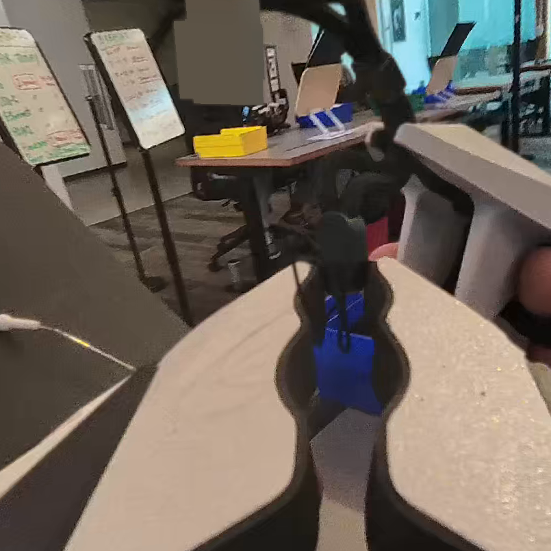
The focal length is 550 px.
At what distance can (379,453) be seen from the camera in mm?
75

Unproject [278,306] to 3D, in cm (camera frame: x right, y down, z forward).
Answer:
(0.1, 0.7, 10.9)

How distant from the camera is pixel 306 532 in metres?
0.070

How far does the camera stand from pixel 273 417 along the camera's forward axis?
0.270ft

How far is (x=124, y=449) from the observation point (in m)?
0.080

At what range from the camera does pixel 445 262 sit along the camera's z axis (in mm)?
201

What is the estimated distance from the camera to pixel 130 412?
86 mm

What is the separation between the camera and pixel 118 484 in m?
0.074

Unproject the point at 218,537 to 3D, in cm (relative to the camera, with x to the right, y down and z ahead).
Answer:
(-0.6, 3.2, 6.5)

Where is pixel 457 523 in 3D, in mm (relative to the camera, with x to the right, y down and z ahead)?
(23, 31, 63)

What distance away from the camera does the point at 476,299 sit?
17.2 centimetres

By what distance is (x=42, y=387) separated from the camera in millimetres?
347
